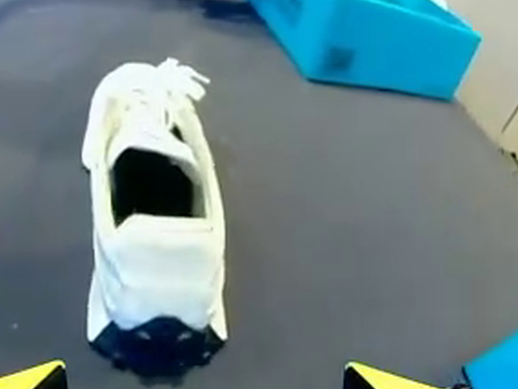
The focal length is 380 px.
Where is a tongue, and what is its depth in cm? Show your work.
Location: (142, 135)
Opposite edges: (112, 142), (191, 149)
Size in the image = √((191 − 112)² + (149 − 142)²) = 79 px
Actual size ≈ 4.7 cm
Depth = focal length × actual size / size in the image = 380 × 4.7 / 79 = 22.6 cm
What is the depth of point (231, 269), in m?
0.292
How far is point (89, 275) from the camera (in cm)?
27.1
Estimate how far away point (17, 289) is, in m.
0.255
